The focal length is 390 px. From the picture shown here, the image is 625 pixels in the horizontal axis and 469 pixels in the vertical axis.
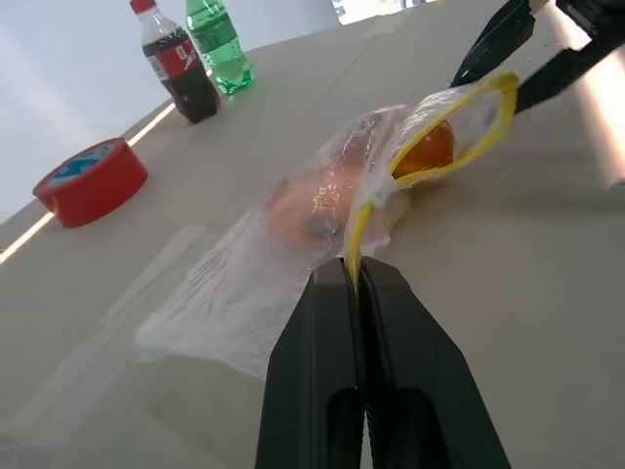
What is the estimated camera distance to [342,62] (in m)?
0.51

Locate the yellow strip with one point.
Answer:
(355, 238)

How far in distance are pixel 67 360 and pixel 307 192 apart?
185 millimetres

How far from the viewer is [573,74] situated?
0.613 ft

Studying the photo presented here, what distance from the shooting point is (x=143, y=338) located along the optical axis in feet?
0.75

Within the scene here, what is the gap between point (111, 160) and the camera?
1.333ft

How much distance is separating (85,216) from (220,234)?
0.686 ft

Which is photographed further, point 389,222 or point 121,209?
point 121,209

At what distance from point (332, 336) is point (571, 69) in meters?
0.20

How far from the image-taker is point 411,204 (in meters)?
0.23

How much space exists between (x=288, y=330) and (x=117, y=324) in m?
0.22

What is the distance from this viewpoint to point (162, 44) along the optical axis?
18.02 inches

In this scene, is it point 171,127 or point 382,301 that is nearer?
point 382,301

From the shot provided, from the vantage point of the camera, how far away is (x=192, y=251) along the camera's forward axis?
282mm

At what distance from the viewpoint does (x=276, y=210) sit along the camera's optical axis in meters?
0.26

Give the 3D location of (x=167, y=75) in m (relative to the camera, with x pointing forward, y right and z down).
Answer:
(0.480, -0.182, -0.204)

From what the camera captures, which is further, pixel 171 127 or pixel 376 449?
pixel 171 127

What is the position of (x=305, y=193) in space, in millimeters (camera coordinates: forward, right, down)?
(252, -5, -29)
